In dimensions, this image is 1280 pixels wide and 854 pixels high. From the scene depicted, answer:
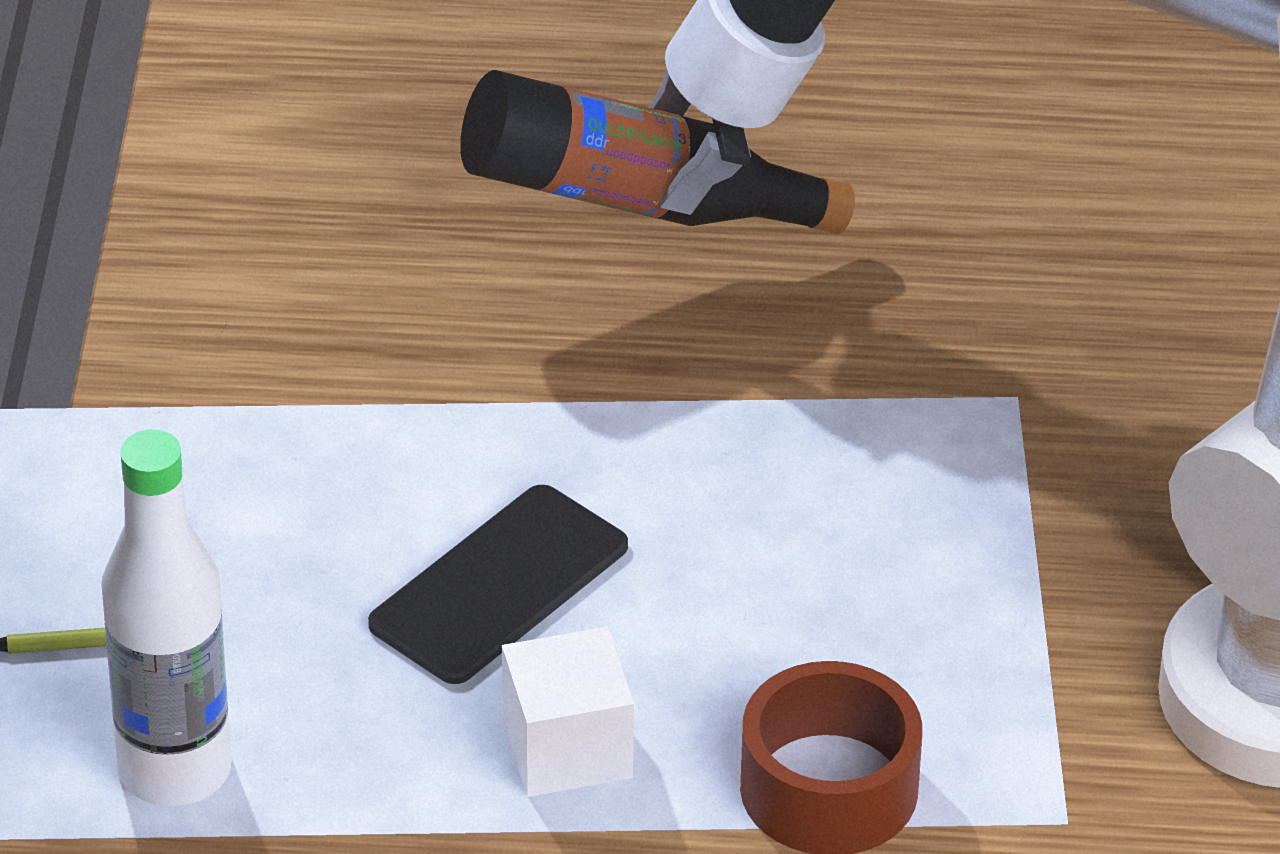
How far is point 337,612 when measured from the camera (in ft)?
9.24

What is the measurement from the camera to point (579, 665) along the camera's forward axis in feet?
8.90

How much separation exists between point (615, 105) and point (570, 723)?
406 millimetres

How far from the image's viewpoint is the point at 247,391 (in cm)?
294.1

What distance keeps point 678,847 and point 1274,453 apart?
0.37 meters

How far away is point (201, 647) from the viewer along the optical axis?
264.3 cm

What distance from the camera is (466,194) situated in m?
3.06

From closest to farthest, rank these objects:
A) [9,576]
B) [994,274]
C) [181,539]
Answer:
[181,539], [9,576], [994,274]

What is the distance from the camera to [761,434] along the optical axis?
9.579 feet

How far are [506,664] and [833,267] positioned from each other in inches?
16.36

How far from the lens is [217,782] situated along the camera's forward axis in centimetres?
272.0

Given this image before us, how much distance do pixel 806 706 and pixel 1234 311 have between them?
423 millimetres

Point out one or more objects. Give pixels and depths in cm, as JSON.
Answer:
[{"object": "pen", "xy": [53, 640], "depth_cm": 278.7}]

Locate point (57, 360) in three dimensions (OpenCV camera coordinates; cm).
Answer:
(-47.2, -5.4, 421.0)

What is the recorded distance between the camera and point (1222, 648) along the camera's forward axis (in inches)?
107.79

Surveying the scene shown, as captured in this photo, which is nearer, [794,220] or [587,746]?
[587,746]

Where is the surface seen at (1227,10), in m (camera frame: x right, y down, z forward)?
(0.283, -0.200, 2.500)

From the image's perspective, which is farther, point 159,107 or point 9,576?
point 159,107
